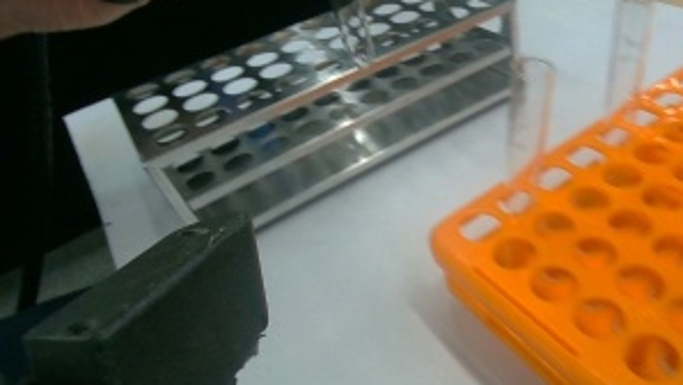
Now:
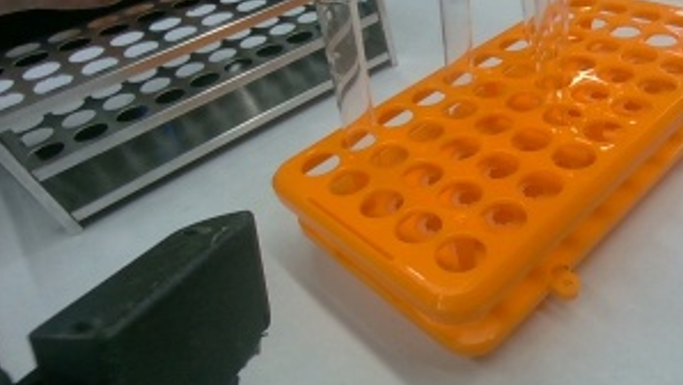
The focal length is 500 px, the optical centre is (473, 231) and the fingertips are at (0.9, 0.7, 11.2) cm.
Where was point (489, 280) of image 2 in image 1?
out of view
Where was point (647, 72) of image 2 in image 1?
out of view
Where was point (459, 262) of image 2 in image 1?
[641, 361]
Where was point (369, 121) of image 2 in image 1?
[523, 181]
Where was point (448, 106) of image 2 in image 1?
[607, 169]
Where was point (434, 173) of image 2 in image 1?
[605, 251]
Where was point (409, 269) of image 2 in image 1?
[598, 371]
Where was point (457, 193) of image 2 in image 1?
[640, 283]
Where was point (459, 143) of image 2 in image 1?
[628, 217]
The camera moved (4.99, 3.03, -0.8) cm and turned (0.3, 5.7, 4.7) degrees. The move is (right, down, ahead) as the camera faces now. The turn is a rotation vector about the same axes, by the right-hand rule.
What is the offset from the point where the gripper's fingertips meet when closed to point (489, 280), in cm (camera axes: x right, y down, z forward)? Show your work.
In image 1: out of view, so can't triangulate
Depth by eye ≈ 16.8 cm
Right of the camera = (x - centre x) × depth / focal length = (489 - 473) × 16.8 / 500 = 0.5 cm
Down from the camera = (y - centre y) × depth / focal length = (280 - 231) × 16.8 / 500 = 1.6 cm
Offset = (right, down, depth) - fingertips = (0.5, 1.6, 16.8) - (0.9, 0.7, 11.2) = (-0.4, 0.9, 5.6) cm
Between the fingers? no
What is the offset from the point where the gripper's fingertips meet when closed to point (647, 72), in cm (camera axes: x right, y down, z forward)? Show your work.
In image 1: out of view, so can't triangulate
Depth by eye ≈ 24.6 cm
Right of the camera = (x - centre x) × depth / focal length = (647 - 473) × 24.6 / 500 = 8.6 cm
Down from the camera = (y - centre y) × depth / focal length = (72 - 231) × 24.6 / 500 = -7.8 cm
Offset = (right, down, depth) - fingertips = (8.6, -7.8, 24.6) - (0.9, 0.7, 11.2) = (7.7, -8.5, 13.4) cm
Between the fingers? no
